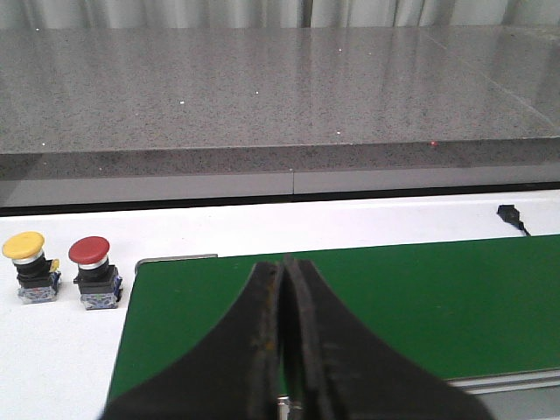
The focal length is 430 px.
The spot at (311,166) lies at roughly 0.594 metres from the camera.
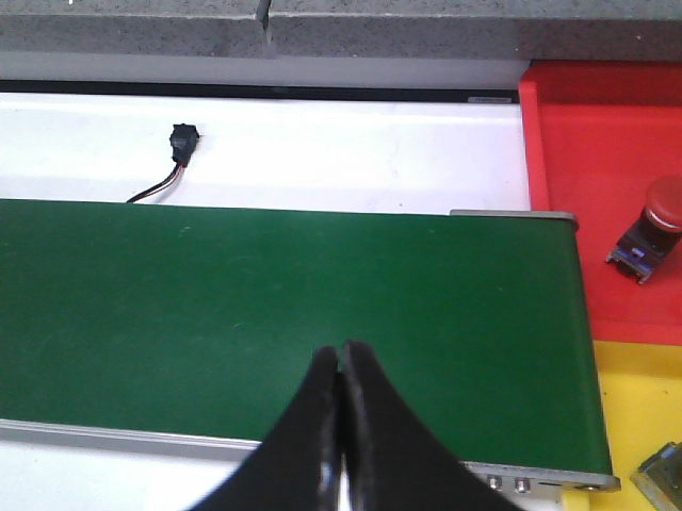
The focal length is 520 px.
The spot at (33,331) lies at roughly 0.316 metres from the camera.
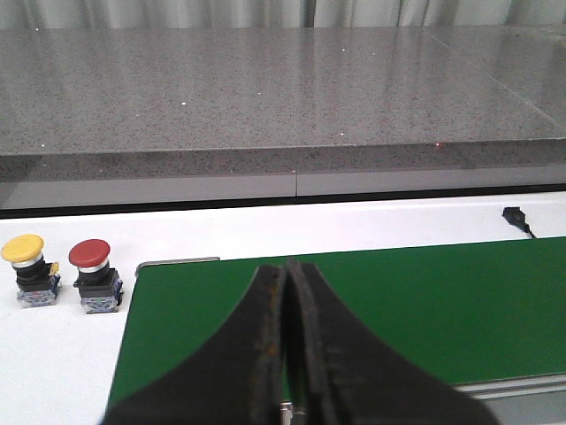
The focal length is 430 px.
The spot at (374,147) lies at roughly 0.578 metres from the camera.
